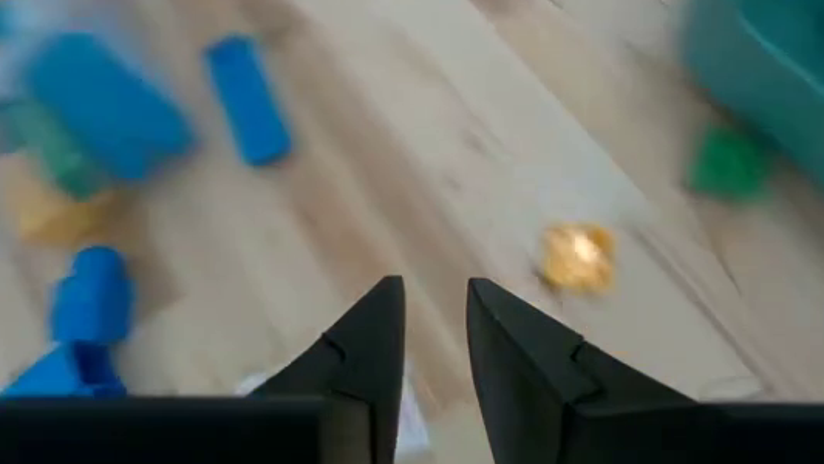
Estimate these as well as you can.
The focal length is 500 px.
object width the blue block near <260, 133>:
3 centimeters
